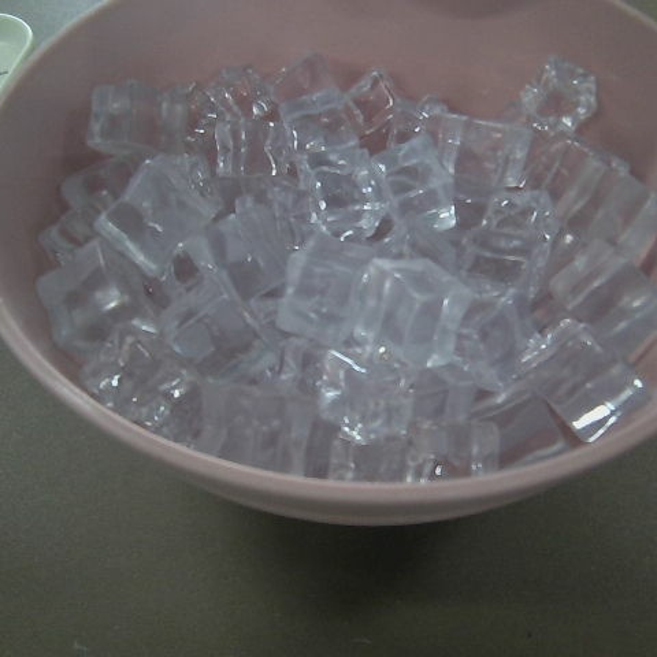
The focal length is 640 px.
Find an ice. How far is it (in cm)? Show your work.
Location: (589, 383)
Edges: (553, 407), (611, 352)
Span in the image = sqrt((611 - 553)^2 + (407 - 352)^2) = 80 px
True span ≈ 2.0 cm
Distance from the camera = focal length * true span / span in the image = 640 * 2.0 / 80 = 16.0 cm
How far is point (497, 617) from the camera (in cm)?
18.9
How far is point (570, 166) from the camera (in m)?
0.21
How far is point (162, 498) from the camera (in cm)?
21.0
